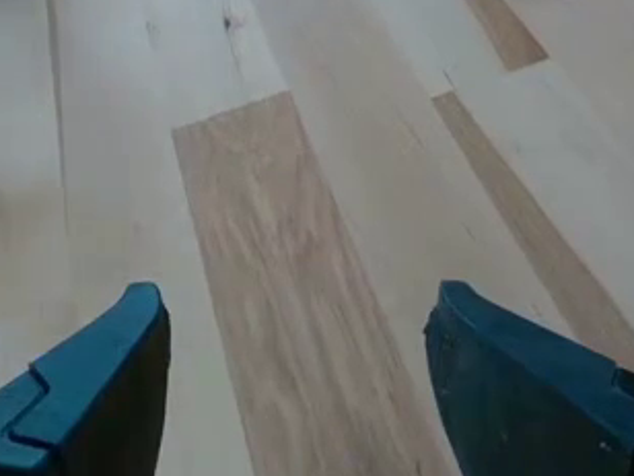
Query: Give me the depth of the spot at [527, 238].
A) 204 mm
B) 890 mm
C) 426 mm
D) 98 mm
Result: A
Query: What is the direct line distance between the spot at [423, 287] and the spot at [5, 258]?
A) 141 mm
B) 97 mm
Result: A
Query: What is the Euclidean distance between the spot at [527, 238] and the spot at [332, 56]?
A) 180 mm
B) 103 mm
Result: B
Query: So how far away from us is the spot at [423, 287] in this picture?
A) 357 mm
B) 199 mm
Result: B
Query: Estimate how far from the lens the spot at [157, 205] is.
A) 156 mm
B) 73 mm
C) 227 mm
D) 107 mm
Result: C
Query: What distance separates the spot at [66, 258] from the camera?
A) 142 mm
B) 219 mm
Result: B
